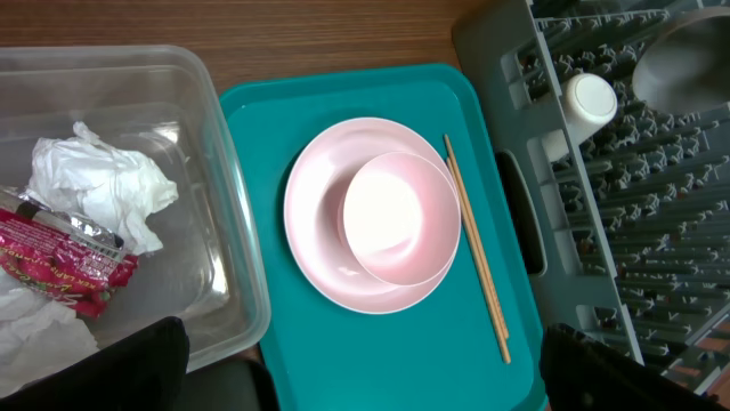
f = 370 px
Left of the end effector or right of it, where's the pink bowl near (398, 217)?
Answer:
right
Would the gripper still be short of the pink bowl near (398, 217) after advancing 200 millimetres in the direction it points? Write 1 for yes and 0 for no.
Answer:
1
How far is the red wrapper near (57, 268) beyond where the jaws currently end, along the gripper axis?
Answer:
roughly 114 millimetres
Give me the side offset to the red wrapper near (57, 268), measured from the fingertips.
Answer:
left by 189 millimetres
Is the pink plate near (314, 228) to the gripper's left or to its right?
Answer:
left
Along the approach direction, how far must the gripper still advance to reach the pink plate near (314, 228)?
Answer:
roughly 224 millimetres
